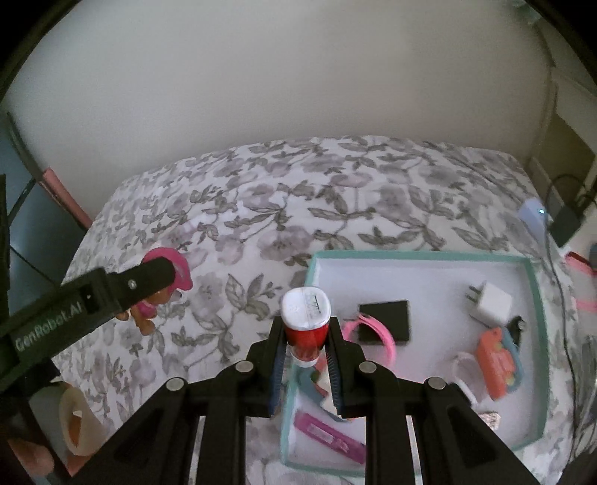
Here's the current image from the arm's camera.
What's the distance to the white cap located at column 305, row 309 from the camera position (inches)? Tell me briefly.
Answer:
3.7 inches or so.
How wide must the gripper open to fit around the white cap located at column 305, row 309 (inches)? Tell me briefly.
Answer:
Roughly 0.8 inches.
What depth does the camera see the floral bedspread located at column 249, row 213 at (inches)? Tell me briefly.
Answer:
14.1 inches from the camera.
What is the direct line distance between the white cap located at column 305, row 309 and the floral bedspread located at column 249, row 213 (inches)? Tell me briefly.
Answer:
They're about 11.6 inches apart.
